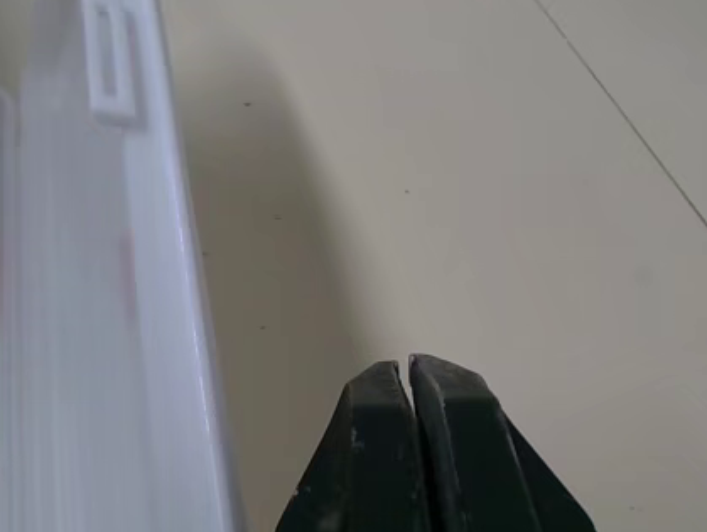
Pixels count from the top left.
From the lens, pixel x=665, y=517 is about 14 centimeters away.
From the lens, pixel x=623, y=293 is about 17 centimeters away.
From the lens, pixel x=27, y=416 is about 15 centimeters away.
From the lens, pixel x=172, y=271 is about 8 centimeters away.
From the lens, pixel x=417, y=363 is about 8 centimeters away.
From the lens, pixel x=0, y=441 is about 15 centimeters away.
